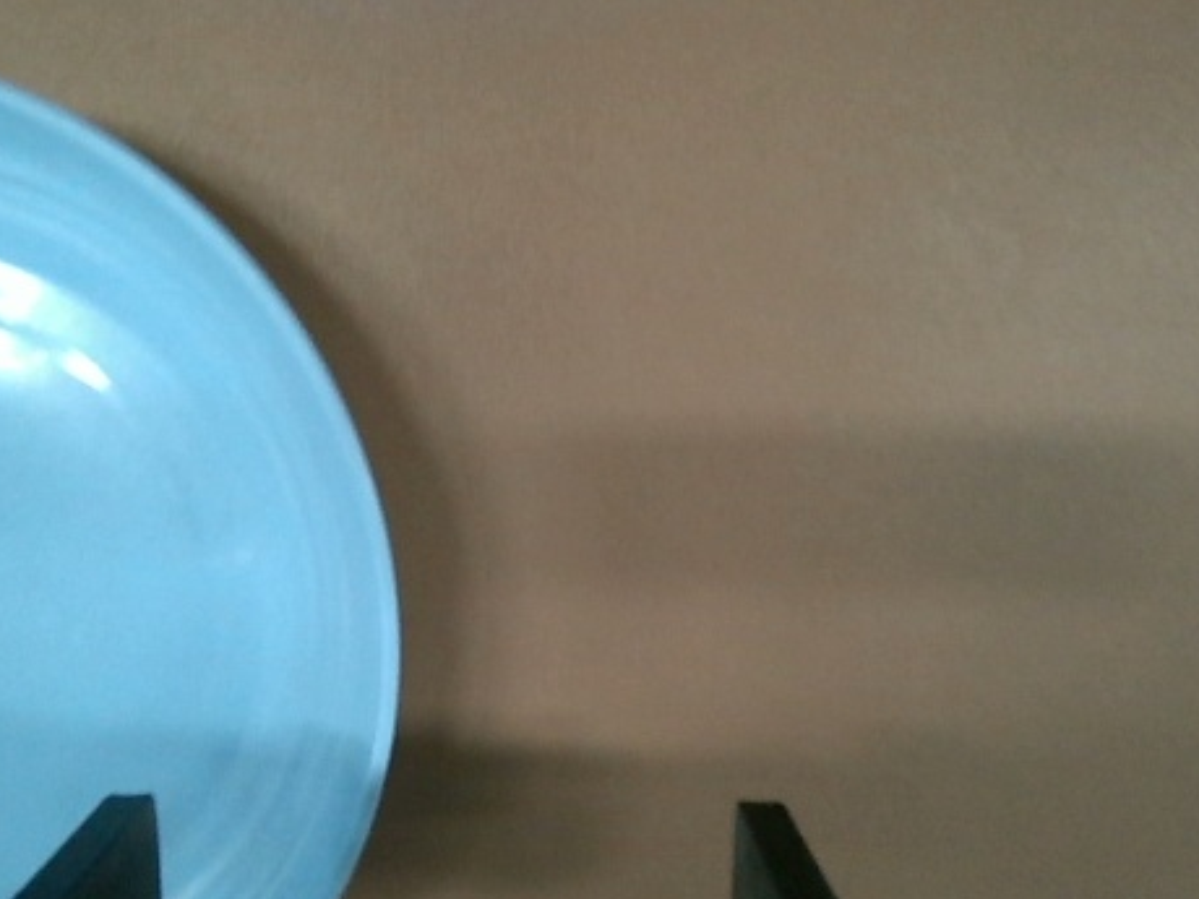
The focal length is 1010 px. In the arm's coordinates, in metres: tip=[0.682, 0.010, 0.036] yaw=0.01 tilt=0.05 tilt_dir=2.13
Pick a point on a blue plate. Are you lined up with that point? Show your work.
Blue plate: pixel (37, 548)
Where the gripper would land: (470, 748)
Offset right in the picture: about -0.082 m
Offset up in the picture: about 0.042 m
Picture right, in the arm's axes = (cos(yaw), sin(yaw)) = (cos(0.01), sin(0.01)) = (1.000, 0.010)
Picture up, in the arm's axes = (-sin(yaw), cos(yaw)) = (-0.010, 1.000)
Move = offset right * picture right + offset up * picture up = -0.082 * (1.000, 0.010) + 0.042 * (-0.010, 1.000) = (-0.082, 0.041) m
New position = tip + move = (0.682, 0.010) + (-0.082, 0.041) = (0.600, 0.051) m
Distance to move = sqrt((-0.082)^2 + 0.041^2) = 0.092 m
Lined up (within 0.02 m)? 0.092 >= 0.02, so no
